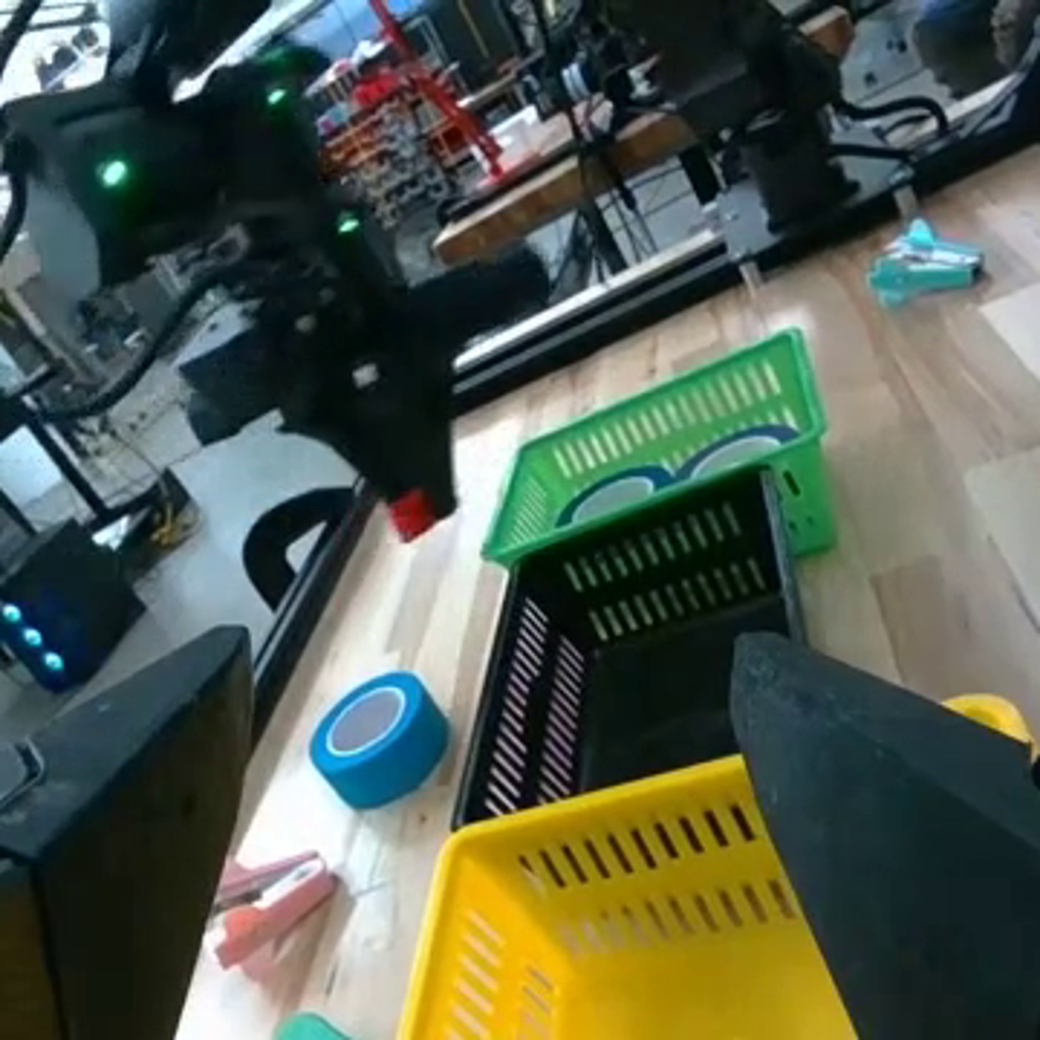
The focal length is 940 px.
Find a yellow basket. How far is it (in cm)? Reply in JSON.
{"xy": [613, 925], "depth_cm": 27.3}
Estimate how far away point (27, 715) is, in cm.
334.7
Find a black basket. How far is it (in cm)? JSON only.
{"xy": [631, 605], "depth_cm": 39.9}
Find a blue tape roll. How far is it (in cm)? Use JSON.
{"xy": [382, 735], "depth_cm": 41.0}
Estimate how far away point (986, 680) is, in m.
0.291
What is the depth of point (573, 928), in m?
0.277
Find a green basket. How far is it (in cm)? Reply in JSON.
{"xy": [746, 391], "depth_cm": 45.3}
